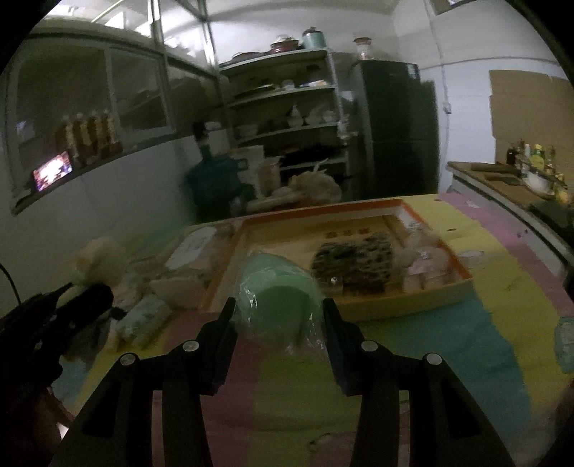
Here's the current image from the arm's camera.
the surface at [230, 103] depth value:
1.652 meters
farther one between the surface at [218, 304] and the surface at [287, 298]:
the surface at [218, 304]
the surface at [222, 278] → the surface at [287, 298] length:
0.200 meters
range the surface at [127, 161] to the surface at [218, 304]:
0.703 meters
